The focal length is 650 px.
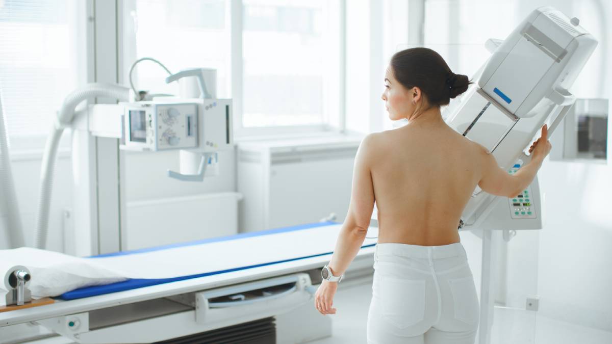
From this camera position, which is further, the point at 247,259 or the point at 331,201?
the point at 331,201

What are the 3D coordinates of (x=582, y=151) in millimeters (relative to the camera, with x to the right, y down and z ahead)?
(1632, -120, 3855)

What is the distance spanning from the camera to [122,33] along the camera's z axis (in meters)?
2.95

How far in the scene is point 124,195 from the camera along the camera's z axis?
3.08 meters

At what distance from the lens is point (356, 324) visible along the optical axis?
3766 mm

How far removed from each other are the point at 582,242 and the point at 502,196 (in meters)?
1.56

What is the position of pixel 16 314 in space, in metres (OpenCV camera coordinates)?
(-0.97, 0.48, 2.19)

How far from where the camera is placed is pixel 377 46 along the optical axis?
5.02 meters

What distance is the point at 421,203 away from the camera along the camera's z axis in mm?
1692

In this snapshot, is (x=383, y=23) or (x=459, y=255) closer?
(x=459, y=255)

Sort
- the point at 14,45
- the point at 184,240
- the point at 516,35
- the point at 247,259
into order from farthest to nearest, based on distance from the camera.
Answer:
the point at 184,240 > the point at 14,45 > the point at 247,259 > the point at 516,35

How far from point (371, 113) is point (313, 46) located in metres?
0.73

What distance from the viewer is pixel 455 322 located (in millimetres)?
1703

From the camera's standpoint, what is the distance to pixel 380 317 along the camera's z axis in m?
1.72

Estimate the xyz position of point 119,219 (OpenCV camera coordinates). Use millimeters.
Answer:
(-878, 225, 3070)

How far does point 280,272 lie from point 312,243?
0.46m

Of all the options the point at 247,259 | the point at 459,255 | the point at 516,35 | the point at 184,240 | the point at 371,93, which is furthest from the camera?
the point at 371,93

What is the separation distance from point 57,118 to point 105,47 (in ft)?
1.27

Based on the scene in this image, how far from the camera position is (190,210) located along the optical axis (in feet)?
14.0

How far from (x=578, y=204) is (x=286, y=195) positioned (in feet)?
6.12

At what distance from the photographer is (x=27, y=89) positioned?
3.71 metres

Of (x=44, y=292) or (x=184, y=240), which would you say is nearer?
(x=44, y=292)

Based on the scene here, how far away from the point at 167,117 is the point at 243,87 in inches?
90.9
